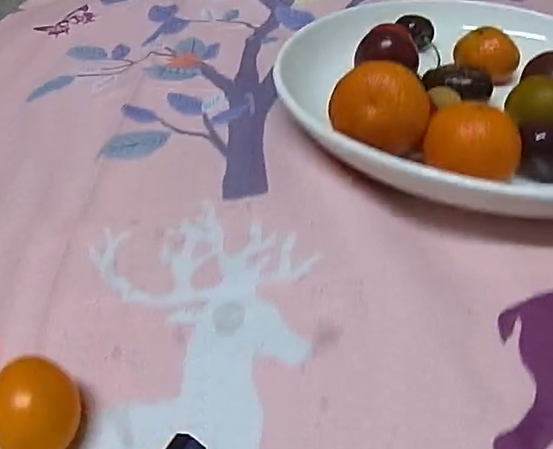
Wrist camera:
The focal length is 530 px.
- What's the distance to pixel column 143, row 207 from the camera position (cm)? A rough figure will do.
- approx. 26 cm
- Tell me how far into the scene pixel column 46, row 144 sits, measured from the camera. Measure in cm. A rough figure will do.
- approx. 32 cm
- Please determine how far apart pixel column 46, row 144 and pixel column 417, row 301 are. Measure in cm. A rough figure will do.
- approx. 25 cm
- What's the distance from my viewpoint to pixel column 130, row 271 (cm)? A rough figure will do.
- approx. 23 cm
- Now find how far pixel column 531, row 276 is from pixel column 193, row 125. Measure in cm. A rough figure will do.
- approx. 21 cm
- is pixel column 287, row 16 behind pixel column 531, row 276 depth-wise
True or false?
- true
